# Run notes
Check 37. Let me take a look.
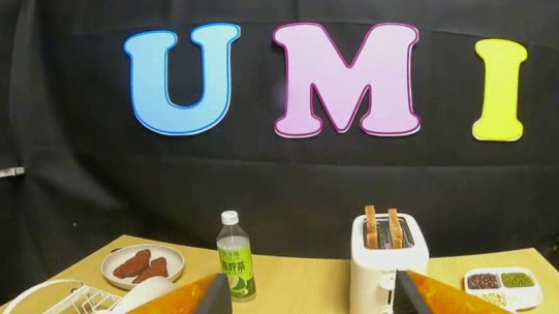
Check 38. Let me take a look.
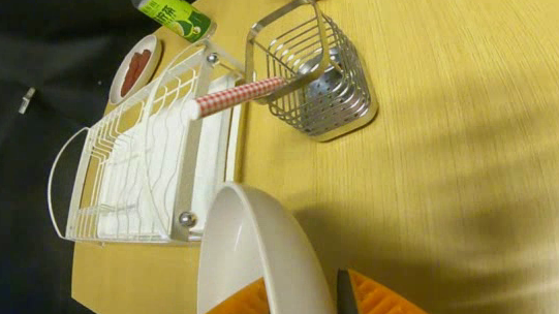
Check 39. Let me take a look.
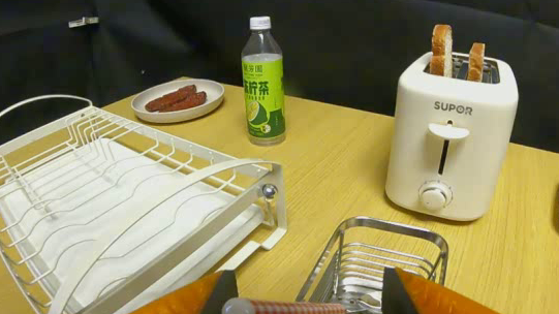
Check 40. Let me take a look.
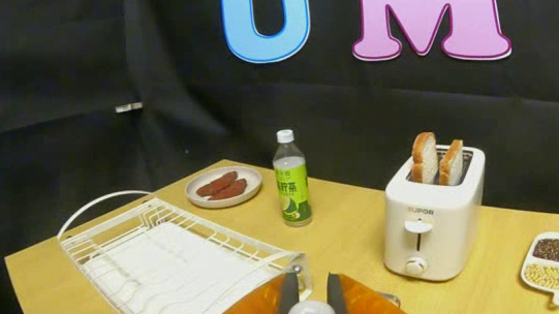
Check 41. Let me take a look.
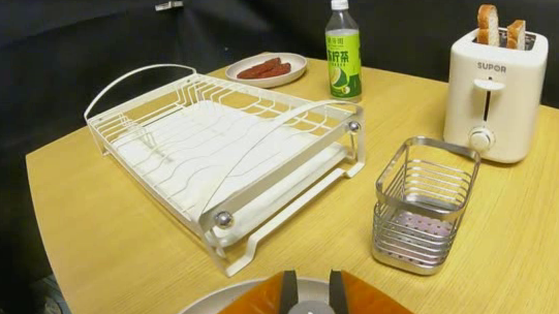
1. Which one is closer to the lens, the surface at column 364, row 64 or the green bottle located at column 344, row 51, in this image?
the green bottle located at column 344, row 51
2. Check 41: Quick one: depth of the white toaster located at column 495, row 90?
30.5cm
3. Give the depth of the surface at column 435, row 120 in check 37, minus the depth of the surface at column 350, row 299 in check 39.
50.3cm
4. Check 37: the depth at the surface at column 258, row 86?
76.1cm
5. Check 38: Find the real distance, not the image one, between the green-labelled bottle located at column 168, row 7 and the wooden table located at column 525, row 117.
53.2cm
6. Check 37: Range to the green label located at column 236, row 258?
56.0cm
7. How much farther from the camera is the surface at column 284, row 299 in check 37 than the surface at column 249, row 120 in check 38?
21.2cm
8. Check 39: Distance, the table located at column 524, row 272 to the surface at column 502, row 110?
17.7cm
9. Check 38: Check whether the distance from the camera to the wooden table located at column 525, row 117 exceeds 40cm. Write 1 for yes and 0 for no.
0
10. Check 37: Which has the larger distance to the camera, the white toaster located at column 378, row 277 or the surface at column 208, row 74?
the surface at column 208, row 74
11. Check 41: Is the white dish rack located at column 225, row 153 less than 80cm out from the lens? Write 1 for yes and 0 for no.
1
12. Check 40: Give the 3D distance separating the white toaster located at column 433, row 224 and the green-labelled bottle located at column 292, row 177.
28.0cm
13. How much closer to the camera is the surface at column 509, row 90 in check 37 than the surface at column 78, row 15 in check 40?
22.3cm
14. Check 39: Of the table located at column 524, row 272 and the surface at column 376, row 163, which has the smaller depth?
the table located at column 524, row 272
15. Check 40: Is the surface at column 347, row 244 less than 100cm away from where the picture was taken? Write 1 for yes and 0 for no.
1
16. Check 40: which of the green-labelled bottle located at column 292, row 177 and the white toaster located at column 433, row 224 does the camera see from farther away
the green-labelled bottle
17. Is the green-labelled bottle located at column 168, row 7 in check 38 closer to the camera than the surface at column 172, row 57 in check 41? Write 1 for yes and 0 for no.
1
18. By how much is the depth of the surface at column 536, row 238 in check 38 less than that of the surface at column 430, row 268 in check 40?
25.0cm
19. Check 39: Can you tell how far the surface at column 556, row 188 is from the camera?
34.7cm
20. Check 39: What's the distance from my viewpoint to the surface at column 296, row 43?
67.4cm
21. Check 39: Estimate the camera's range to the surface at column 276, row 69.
45.1cm
